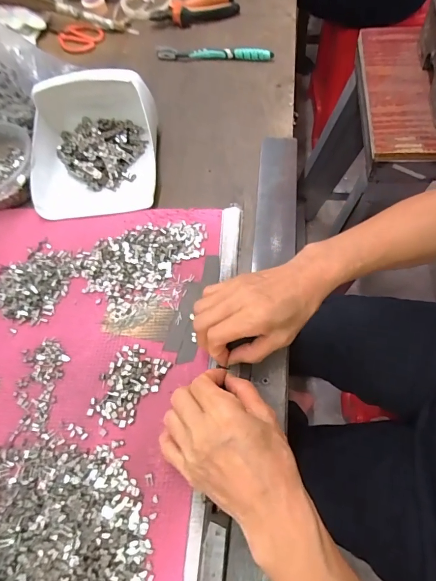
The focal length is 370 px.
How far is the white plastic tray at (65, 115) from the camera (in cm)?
46.4
